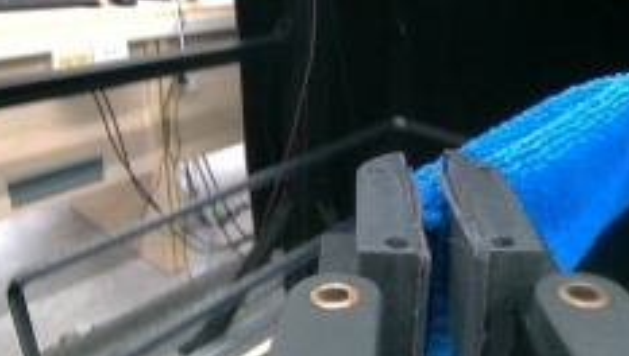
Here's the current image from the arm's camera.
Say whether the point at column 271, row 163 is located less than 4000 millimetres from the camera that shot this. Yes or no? Yes
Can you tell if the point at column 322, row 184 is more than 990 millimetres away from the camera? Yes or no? Yes
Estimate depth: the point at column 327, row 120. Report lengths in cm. 140.4
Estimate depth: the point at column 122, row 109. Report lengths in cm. 143.8
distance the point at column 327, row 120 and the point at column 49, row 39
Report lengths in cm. 61.7
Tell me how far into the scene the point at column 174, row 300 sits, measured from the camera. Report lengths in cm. 160.4
